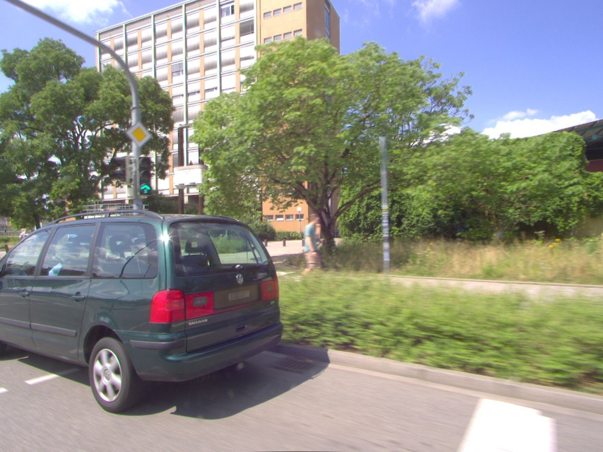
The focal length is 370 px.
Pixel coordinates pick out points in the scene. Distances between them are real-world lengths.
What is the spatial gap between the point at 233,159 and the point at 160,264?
285 inches

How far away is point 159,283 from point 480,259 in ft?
31.6

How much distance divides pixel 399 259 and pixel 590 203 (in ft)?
43.0

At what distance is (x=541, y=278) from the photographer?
9.27 metres

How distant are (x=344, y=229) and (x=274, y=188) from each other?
688 centimetres

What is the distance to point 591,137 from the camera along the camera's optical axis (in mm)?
37203

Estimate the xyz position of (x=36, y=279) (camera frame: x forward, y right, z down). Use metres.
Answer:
(3.85, -2.80, 0.54)

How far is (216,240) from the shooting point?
4242 mm

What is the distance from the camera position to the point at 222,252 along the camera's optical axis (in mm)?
4578

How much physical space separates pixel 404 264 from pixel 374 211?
11.1m

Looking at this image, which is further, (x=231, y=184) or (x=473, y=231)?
(x=473, y=231)

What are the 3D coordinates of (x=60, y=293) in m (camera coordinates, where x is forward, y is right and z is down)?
(3.51, -2.32, 0.62)

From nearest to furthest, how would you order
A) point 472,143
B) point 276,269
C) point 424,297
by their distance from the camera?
point 276,269
point 424,297
point 472,143

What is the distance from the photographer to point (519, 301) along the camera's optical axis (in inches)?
183

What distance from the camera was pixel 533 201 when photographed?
15.9 m

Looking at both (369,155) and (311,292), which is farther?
(369,155)

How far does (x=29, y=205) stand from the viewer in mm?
32946

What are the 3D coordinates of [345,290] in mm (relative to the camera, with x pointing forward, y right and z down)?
(5230, 623, 886)

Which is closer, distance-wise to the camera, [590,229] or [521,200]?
[521,200]

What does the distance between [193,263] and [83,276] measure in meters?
1.72

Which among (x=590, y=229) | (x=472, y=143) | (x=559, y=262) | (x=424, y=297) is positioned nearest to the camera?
(x=424, y=297)

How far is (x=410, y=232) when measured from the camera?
796 inches

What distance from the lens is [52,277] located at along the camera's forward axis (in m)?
3.77
